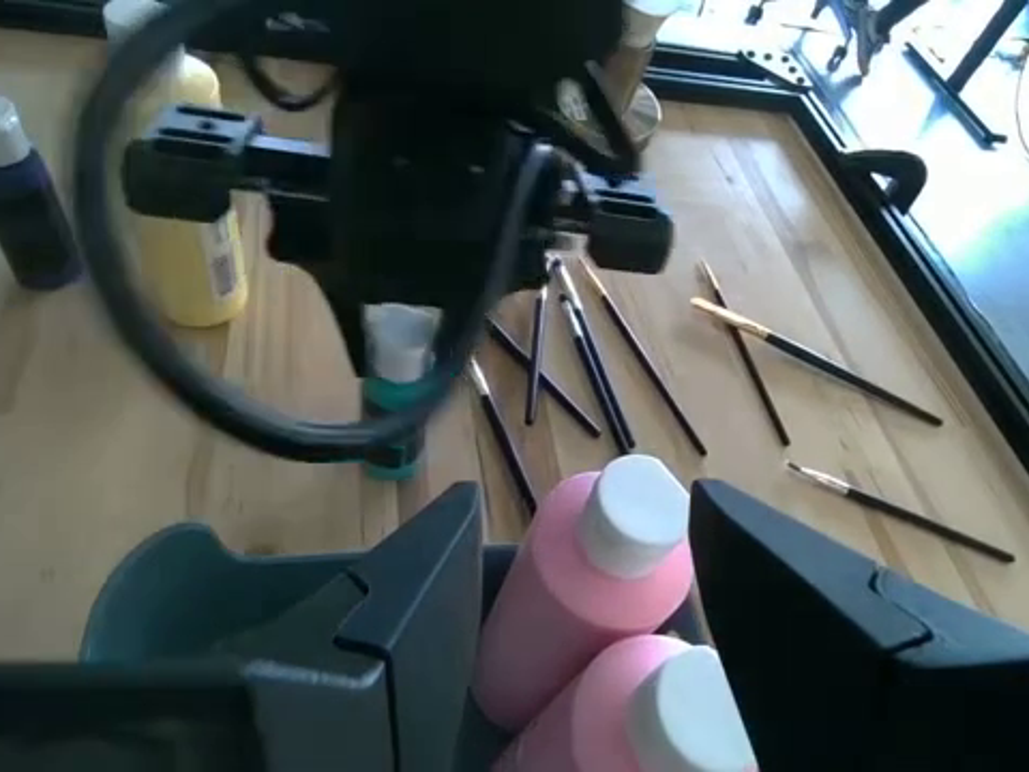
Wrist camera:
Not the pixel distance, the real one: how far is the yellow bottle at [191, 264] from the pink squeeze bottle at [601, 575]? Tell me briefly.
Around 10.8 in, point to point.
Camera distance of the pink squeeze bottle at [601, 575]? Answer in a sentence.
Its depth is about 7.4 in.
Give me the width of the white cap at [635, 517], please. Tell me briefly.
Approximately 1.2 in.
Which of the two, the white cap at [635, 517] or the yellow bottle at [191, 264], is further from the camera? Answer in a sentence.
The yellow bottle is the more distant one.
